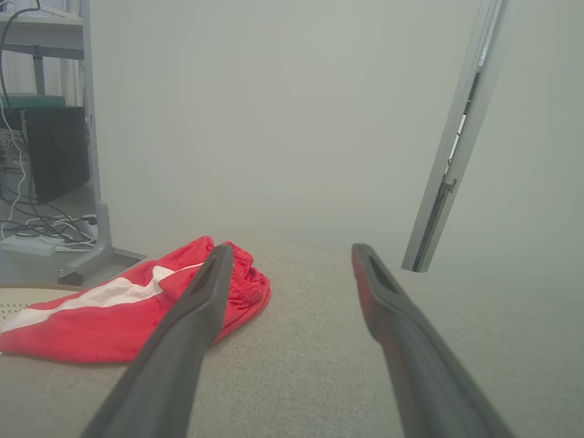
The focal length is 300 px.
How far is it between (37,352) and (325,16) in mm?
779

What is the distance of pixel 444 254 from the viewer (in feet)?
2.584

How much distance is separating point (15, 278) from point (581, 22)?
1.711 metres

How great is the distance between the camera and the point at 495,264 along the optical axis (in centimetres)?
75.7

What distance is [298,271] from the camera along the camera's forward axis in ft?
1.474

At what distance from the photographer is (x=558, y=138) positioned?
64.6 cm

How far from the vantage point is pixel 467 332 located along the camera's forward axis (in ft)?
1.159

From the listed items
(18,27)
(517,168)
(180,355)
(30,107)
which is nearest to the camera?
(180,355)

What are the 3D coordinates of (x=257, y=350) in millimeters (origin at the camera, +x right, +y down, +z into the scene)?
(-34, 130, 291)

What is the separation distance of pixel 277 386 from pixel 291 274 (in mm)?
191

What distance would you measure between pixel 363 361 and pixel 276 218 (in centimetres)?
59.8

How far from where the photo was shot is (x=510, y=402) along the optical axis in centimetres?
26.1

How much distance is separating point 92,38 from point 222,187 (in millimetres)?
531

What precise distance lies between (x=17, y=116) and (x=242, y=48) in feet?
3.579

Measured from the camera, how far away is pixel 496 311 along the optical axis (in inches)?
16.33

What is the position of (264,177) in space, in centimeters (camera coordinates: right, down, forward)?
(-7.5, -11.5, 83.1)

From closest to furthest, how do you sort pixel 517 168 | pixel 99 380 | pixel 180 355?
pixel 180 355, pixel 99 380, pixel 517 168

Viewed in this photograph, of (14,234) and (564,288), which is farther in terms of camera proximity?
(14,234)

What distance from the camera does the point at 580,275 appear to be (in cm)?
70.6

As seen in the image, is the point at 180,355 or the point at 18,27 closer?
the point at 180,355

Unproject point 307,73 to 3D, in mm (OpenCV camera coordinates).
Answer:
(37, -348, 728)

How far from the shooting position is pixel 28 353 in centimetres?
26.4

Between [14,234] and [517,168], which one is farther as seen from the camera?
[14,234]
